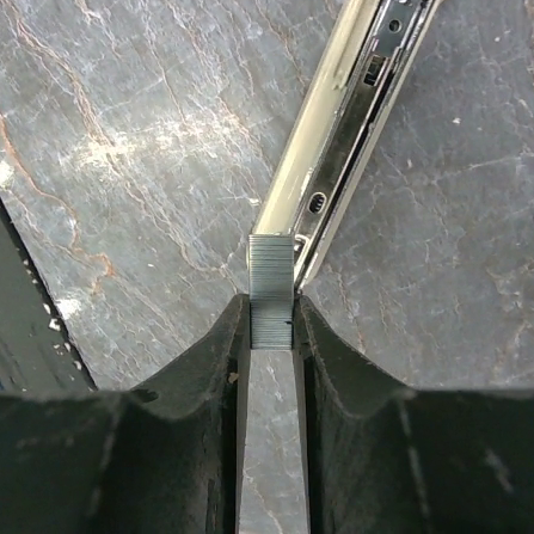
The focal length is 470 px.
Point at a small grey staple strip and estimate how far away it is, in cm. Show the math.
Pixel: (270, 252)
Opposite edges: (250, 292), (293, 292)
Apparent span = 293 - 250 = 43 px
Physical span ≈ 1.2 cm
Depth = focal length * physical span / apparent span = 470 * 1.2 / 43 = 13.1 cm
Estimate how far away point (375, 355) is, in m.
0.27
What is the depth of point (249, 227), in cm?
23.0
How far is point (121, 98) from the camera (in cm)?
20.2
